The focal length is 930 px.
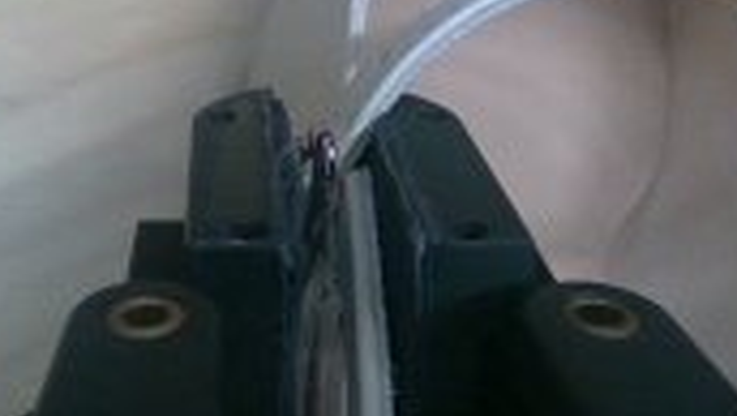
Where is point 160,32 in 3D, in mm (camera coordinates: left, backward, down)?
(39, -168, -33)

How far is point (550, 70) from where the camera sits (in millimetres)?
183

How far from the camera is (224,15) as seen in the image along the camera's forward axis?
6.79 inches

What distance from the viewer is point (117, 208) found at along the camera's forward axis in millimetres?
156

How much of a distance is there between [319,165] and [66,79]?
7.3cm

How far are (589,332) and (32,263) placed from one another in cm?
10.4

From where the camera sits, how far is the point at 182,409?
0.212 ft

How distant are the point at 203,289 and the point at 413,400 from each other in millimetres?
20

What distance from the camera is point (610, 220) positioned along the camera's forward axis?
18.6 centimetres

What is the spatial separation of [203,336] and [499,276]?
1.02 inches

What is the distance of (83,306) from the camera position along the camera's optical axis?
7.5 cm

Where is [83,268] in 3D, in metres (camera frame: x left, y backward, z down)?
(0.048, -0.152, 0.010)

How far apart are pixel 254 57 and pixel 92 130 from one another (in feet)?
0.11

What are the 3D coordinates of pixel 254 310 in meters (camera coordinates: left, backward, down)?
(0.010, -0.081, 0.009)

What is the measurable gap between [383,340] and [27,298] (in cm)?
8.5

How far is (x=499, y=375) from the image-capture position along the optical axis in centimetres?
7.9

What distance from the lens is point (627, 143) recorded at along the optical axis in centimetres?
18.7

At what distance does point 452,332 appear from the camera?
0.08 m
